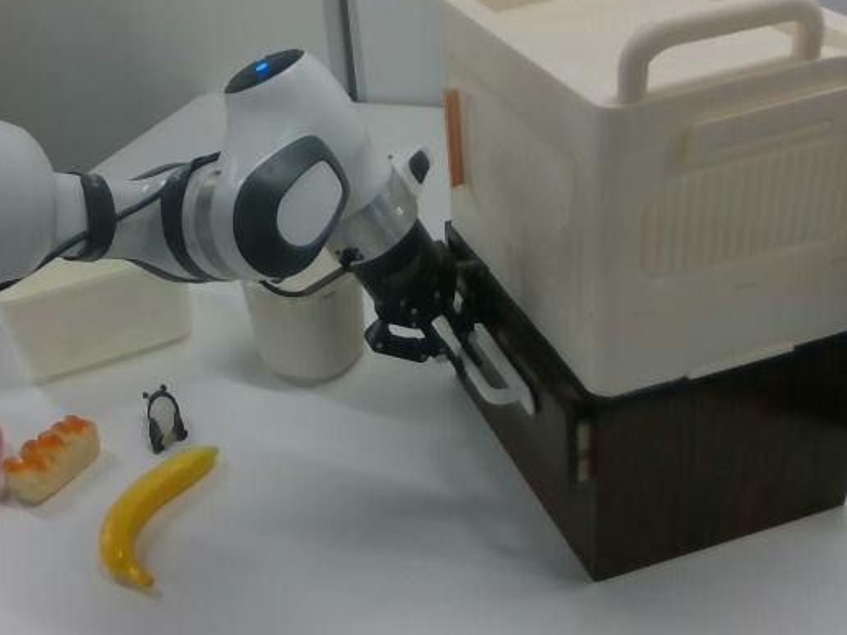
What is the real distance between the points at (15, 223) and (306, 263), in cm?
24.2
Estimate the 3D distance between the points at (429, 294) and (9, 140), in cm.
42.5
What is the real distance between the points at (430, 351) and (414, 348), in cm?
2.1
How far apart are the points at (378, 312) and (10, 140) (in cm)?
41.2
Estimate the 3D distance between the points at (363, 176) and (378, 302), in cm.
13.3
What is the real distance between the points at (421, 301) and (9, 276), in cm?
40.2
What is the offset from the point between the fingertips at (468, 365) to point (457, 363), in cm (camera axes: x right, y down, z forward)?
-1.4, -0.2, -1.9
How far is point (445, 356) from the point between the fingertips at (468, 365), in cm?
3.4
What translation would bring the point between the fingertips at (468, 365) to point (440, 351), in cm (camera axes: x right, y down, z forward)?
-3.1, -1.4, -3.2
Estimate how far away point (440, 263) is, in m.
0.87
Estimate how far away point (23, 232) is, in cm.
58.5
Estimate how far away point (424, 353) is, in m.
0.92
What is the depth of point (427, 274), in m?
0.86
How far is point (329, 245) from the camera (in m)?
0.83
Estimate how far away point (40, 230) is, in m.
0.60
